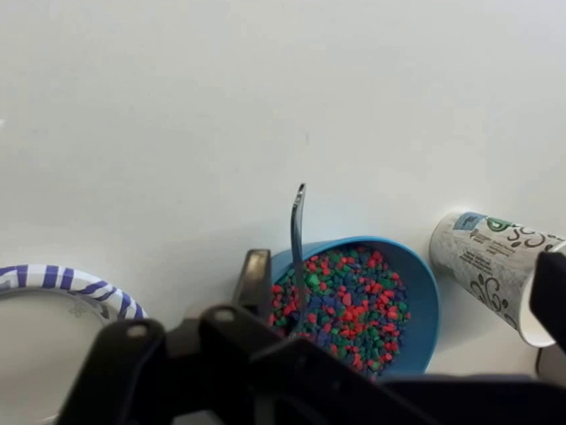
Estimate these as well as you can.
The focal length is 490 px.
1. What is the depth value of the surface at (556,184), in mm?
~483 mm
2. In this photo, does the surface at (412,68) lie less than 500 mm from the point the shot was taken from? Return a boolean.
true
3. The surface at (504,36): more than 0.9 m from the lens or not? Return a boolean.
false
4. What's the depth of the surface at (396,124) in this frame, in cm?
~38.0 cm
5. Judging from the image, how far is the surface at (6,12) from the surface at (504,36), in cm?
~35.4 cm
